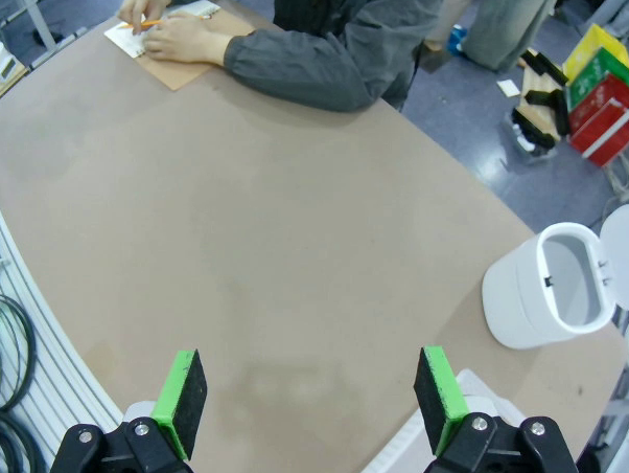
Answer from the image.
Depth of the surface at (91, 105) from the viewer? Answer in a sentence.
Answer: By my estimate, the surface at (91, 105) is 55.3 cm from the camera.
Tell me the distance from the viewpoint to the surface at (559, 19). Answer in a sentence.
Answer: From the viewpoint of this photo, the surface at (559, 19) is 236.2 cm away.
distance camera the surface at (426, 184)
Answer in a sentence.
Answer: The distance from the camera to the surface at (426, 184) comes out to 54.2 cm.
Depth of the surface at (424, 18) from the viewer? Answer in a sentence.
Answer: From the viewpoint of this photo, the surface at (424, 18) is 48.4 cm away.
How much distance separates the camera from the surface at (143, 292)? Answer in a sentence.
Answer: Looking through the camera, the surface at (143, 292) is about 44.9 cm away.
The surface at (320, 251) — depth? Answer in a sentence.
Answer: Relative to the camera, the surface at (320, 251) sits at a depth of 48.9 cm.
